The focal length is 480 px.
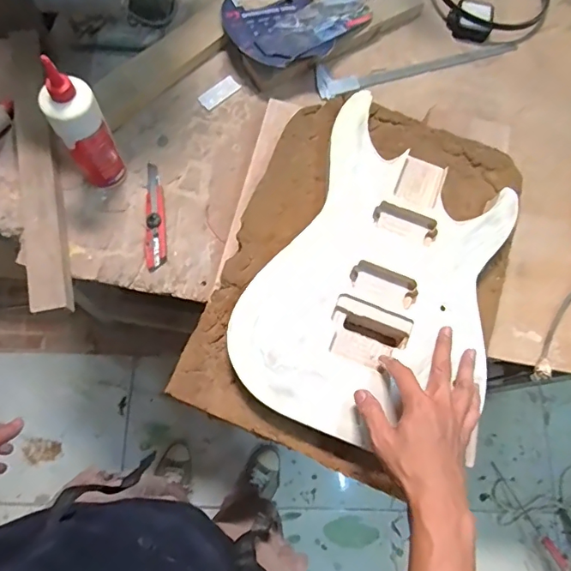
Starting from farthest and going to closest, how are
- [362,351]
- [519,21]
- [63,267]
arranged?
[519,21]
[63,267]
[362,351]

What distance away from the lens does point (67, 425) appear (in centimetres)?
130.7

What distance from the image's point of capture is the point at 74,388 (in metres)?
1.340

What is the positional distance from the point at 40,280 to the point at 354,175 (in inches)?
18.13

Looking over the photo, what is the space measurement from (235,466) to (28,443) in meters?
0.552

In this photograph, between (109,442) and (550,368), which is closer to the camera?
(550,368)

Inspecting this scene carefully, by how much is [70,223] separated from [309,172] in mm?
384

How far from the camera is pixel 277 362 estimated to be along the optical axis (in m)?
0.551

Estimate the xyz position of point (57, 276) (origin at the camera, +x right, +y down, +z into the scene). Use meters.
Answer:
(-0.328, -0.013, 0.691)

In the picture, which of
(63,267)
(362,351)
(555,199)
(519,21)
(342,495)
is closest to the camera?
(362,351)

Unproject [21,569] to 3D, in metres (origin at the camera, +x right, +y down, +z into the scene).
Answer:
(-0.164, 0.177, 0.299)

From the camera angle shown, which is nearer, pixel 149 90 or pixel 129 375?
pixel 149 90

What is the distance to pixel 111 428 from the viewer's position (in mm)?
1317

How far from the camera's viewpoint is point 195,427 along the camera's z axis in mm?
1303

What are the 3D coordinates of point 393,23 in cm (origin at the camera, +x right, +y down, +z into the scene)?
(19.5, -47.4, 87.1)

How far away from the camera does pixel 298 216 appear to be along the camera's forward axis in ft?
2.127

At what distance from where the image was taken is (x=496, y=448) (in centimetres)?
135.0

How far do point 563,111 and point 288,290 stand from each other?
0.641m

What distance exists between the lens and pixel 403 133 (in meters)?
0.695

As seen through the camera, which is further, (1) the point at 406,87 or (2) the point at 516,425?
(2) the point at 516,425

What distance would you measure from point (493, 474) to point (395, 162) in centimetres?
106.4

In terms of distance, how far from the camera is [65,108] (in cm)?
59.1

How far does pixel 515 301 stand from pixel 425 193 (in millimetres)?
255
